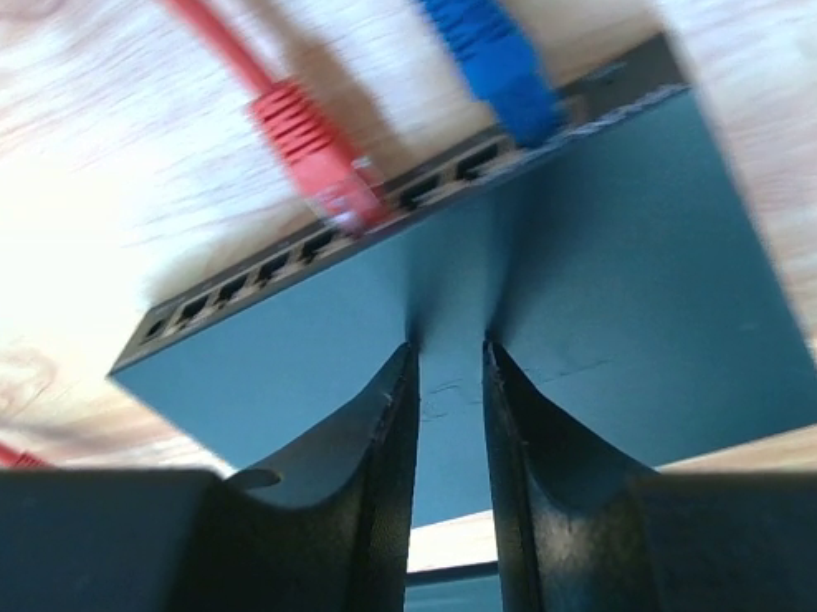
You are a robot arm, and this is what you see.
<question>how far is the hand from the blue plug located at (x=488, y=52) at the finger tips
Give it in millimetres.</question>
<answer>71 millimetres</answer>
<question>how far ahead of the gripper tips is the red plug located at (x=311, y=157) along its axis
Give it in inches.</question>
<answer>0.7 inches</answer>
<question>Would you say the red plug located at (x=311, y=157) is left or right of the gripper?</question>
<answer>Left</answer>
